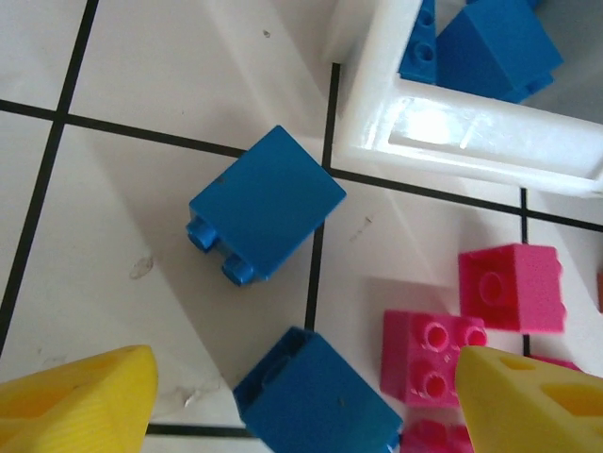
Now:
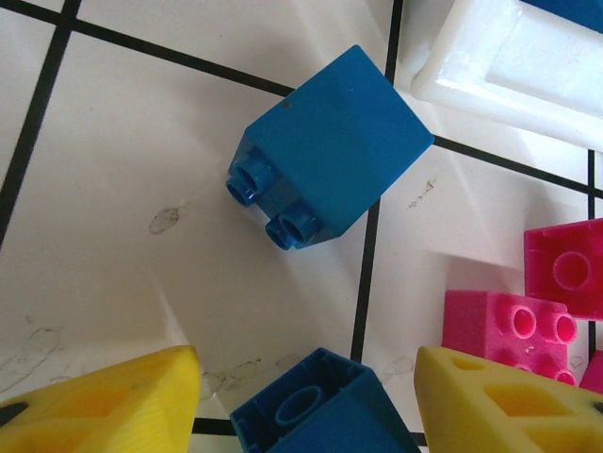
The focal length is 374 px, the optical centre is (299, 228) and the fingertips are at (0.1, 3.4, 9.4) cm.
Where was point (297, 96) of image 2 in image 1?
[230, 172]
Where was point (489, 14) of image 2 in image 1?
[381, 96]
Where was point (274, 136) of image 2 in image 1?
[211, 206]
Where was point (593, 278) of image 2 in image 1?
[504, 295]
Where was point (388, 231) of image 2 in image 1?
[331, 263]
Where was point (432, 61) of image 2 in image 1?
[343, 131]
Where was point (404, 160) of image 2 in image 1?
[319, 215]
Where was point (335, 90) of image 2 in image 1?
[260, 164]
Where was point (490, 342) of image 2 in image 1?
[410, 355]
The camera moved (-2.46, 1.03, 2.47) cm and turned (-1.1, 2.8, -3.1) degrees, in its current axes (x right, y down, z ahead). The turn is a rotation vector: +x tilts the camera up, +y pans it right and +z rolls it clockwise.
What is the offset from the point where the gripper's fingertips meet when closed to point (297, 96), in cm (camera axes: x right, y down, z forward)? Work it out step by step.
Same point in image 1: (230, 172)
Lens distortion: small
Without the rotation = (230, 172) rotated by (1.1, -2.8, 3.1) degrees = (214, 160)
Parallax in x = 214 - 297 = -83 px
Pixels from centre = 214 - 299 = -85 px
Depth = (focal length * move right - pixels from centre * move ahead) / parallax = (374 * (-2.46) - (-85) * 2.47) / (-83) = (-920.04 - (-209.95)) / (-83) = -710.09 / (-83) = 8.6 cm
Right of the camera = (x - centre x) * depth / focal length = (297 - 299) * 8.6 / 374 = 0.0 cm
Down from the camera = (y - centre y) * depth / focal length = (96 - 228) * 8.6 / 374 = -3.0 cm
From the fingertips = (right, down, depth) - fingertips = (0.0, -3.0, 8.6) - (0.1, 3.4, 9.4) = (-0.1, -6.4, -0.8) cm
Between the fingers? no
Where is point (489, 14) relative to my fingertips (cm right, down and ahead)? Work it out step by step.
Same point in image 1: (381, 96)
Lens distortion: small
Without the rotation = (381, 96) rotated by (1.1, -2.8, 3.1) degrees = (370, 93)
Parallax in x = 370 - 489 = -119 px
Pixels from centre = 370 - 299 = 71 px
Depth = (focal length * move right - pixels from centre * move ahead) / parallax = (374 * (-2.46) - 71 * 2.47) / (-119) = (-920.04 - 175.37) / (-119) = -1095.41 / (-119) = 9.2 cm
Right of the camera ≈ 4.8 cm
Down from the camera ≈ -5.4 cm
From the fingertips = (right, down, depth) - fingertips = (4.8, -5.4, 9.2) - (0.1, 3.4, 9.4) = (4.7, -8.8, -0.2) cm
Between the fingers? no
